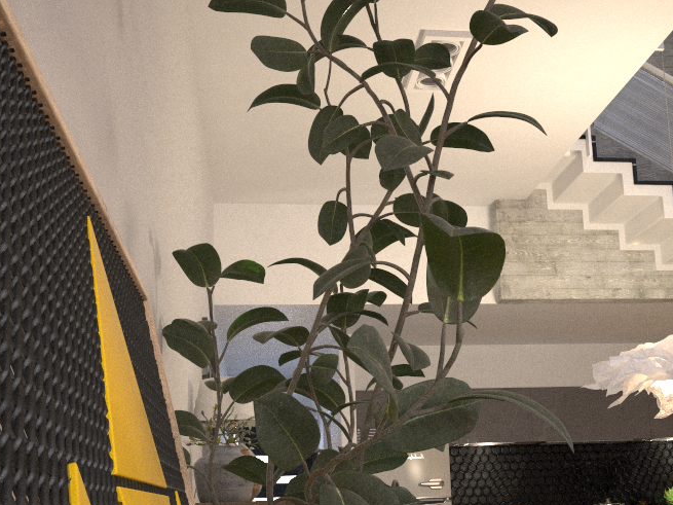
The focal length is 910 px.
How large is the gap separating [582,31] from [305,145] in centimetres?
209

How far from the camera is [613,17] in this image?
471cm

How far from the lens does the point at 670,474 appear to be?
8913mm

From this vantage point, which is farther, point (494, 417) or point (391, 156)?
point (494, 417)

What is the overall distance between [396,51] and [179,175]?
5.32 feet

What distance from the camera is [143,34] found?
8.57 ft

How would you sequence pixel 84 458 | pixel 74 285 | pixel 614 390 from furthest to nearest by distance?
pixel 614 390 → pixel 74 285 → pixel 84 458

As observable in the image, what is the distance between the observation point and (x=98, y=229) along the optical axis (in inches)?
52.0

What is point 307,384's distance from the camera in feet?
8.39

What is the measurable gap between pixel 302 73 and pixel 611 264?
5467 mm

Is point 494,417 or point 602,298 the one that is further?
point 494,417

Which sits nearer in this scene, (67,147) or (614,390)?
(67,147)

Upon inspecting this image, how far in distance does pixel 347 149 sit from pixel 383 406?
107cm

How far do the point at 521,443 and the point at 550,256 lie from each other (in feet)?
8.07

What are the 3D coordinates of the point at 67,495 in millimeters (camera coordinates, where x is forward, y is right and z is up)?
(617, -183, -165)

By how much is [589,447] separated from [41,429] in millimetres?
8954

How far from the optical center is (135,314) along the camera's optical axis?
1603 millimetres

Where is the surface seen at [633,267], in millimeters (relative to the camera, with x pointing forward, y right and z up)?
(7295, 2410, -122)

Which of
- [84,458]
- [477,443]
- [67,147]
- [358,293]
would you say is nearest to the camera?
[84,458]

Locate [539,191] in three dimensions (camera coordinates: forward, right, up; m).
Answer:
(7.40, 1.65, 0.49)

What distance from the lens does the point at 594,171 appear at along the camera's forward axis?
657 cm

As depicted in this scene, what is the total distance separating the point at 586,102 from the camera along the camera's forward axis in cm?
566

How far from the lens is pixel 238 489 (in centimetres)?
349
